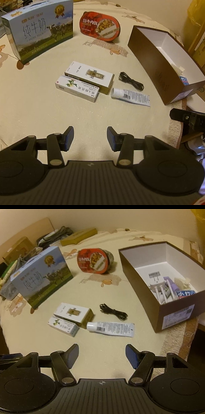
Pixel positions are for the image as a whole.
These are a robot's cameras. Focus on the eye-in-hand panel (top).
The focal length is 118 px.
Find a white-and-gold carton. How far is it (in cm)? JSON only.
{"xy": [89, 76], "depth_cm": 34.5}
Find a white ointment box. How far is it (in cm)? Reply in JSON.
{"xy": [77, 89], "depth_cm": 33.3}
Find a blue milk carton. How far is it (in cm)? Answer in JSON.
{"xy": [39, 30], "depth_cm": 35.0}
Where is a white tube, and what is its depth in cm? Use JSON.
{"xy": [131, 95], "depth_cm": 35.3}
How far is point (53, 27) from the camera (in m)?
0.392
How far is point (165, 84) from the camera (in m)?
0.338
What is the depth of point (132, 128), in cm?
31.3
